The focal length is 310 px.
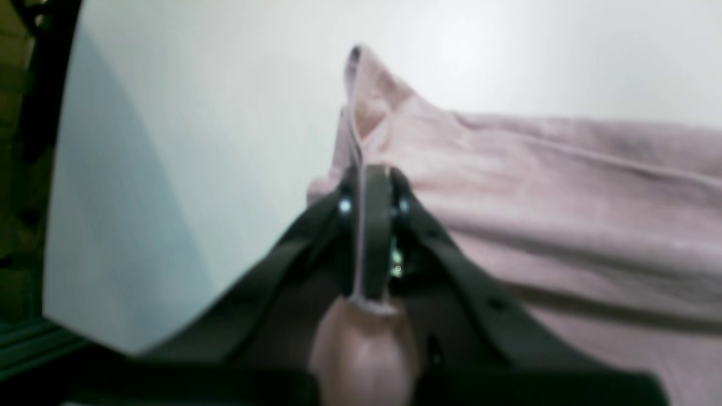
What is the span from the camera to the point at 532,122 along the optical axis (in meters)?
0.130

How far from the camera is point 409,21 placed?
5.90 inches

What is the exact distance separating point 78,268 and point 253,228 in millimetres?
150

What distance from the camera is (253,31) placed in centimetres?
17.3

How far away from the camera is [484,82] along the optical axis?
0.456ft

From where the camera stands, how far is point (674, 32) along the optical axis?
0.121 meters

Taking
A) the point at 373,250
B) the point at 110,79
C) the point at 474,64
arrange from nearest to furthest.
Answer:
the point at 373,250
the point at 474,64
the point at 110,79

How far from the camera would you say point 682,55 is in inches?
4.77

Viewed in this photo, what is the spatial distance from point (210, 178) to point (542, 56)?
0.186m

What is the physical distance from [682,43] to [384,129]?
0.125 metres

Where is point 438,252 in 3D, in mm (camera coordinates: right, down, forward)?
(18, 12, 79)

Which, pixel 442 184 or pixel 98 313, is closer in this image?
pixel 442 184

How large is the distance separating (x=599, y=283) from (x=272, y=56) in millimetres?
191

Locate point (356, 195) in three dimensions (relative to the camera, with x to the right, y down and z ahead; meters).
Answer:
(-0.003, -0.004, 0.103)

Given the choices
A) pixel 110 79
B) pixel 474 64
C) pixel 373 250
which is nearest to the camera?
pixel 373 250

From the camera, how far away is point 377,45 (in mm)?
154

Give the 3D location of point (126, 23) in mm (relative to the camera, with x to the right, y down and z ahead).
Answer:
(-160, -121, 200)

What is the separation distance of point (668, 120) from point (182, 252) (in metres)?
0.256

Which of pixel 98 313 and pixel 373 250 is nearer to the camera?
pixel 373 250

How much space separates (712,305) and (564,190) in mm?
66

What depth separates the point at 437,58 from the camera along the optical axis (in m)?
0.146

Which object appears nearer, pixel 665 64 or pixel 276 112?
pixel 665 64

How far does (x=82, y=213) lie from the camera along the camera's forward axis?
0.704 ft
